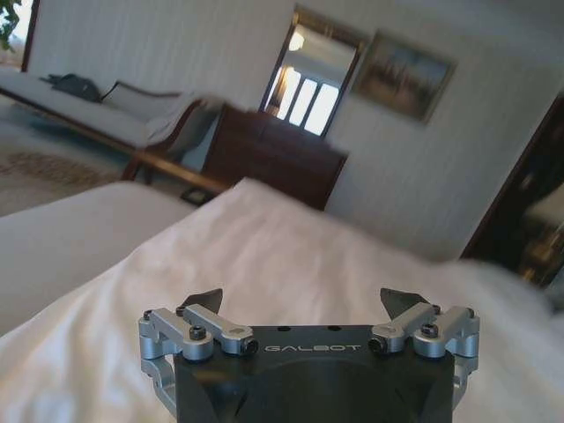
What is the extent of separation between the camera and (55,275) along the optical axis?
0.802 m

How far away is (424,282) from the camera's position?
130.7cm

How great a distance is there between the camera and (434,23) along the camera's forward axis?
3.045 m

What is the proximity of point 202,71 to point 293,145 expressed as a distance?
3.919ft

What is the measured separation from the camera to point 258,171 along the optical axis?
3.038 meters

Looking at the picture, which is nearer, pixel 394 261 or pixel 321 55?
pixel 394 261

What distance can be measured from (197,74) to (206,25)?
0.439m

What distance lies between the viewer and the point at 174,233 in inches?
35.10

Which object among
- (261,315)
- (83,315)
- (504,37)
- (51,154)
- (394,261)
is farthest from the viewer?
(504,37)

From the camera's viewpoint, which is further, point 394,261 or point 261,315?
point 394,261

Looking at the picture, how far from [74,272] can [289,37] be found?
2934 millimetres

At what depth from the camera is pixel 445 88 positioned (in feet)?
10.400

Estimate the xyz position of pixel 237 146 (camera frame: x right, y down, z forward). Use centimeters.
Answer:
(-39.4, -59.9, 299.4)

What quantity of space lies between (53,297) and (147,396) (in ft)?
1.494

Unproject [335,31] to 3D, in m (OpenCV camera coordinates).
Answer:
(0.462, -1.649, 3.084)

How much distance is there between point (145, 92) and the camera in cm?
332.9

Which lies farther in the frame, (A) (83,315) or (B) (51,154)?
(B) (51,154)

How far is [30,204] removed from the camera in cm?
187.5

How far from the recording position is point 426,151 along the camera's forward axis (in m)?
3.314

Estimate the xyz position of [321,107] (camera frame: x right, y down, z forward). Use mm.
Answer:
(356, -1029, 3272)

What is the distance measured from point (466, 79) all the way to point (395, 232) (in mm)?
1547

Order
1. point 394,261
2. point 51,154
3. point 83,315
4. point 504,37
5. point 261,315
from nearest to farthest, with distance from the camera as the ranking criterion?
point 83,315 < point 261,315 < point 394,261 < point 51,154 < point 504,37

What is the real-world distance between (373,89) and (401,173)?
0.835 meters
